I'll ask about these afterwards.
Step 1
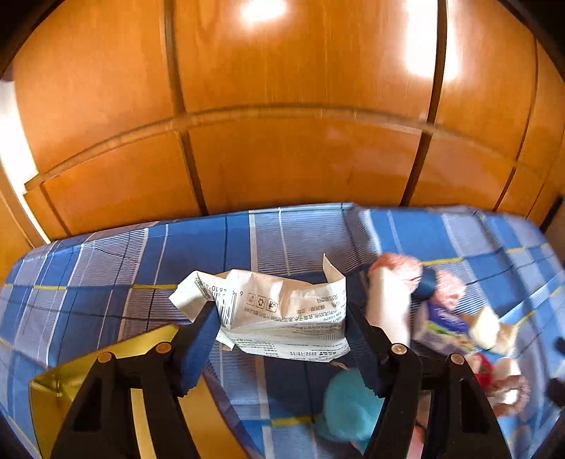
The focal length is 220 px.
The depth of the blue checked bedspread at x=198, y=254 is 27 cm.
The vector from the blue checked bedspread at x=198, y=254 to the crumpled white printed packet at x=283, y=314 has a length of 21 cm.
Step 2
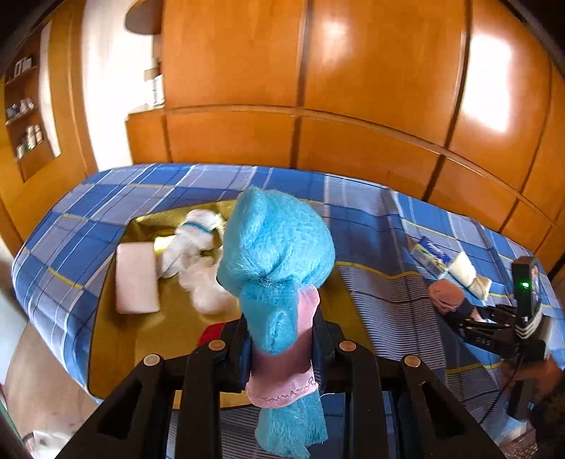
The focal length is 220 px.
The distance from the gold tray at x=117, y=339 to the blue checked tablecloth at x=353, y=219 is 42 cm.
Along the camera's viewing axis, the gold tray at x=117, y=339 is 19 cm out.
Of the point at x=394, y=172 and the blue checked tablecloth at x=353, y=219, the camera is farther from the point at x=394, y=172.
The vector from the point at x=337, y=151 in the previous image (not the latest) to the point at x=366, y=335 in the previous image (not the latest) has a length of 28 cm.
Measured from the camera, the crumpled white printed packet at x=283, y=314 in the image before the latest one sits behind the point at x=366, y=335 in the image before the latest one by 2 cm.
